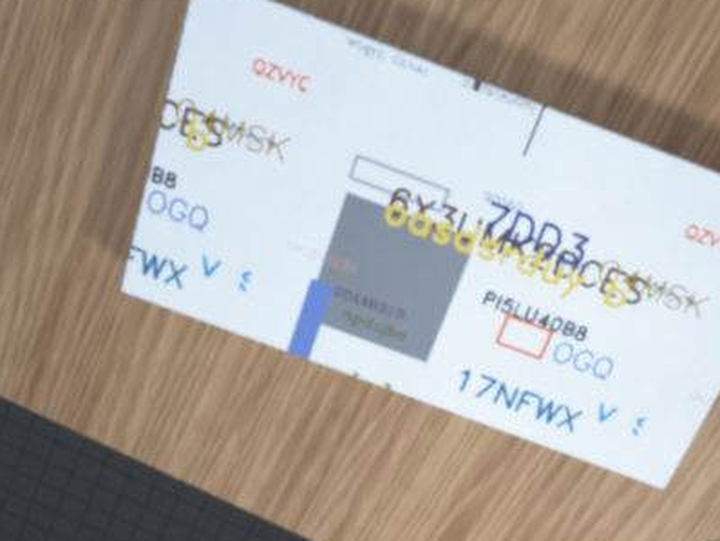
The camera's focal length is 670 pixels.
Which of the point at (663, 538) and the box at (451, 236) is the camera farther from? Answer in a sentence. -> I'd go with the point at (663, 538).
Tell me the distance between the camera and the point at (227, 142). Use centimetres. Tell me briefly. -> Estimated at 28.0 centimeters.
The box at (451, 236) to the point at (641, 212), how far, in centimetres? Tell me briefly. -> Somewhere around 7.7 centimeters.
